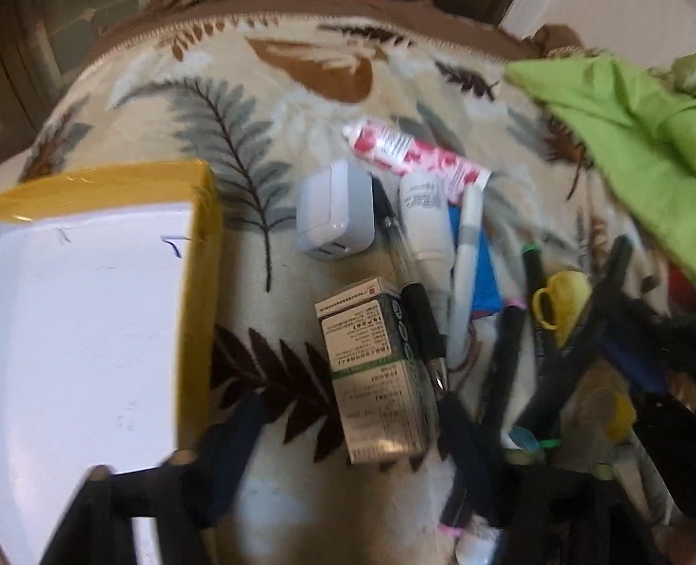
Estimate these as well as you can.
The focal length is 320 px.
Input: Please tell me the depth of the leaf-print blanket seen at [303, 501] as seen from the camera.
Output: 12.5 cm
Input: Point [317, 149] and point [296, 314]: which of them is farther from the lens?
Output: Point [317, 149]
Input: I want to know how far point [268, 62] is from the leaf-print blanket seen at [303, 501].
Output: 31.2 cm
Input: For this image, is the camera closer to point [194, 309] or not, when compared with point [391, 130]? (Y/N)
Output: Y
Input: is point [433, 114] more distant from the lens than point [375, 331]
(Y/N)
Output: Y
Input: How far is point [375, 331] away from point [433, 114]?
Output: 20.3 cm
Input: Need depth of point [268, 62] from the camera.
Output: 21.5 cm
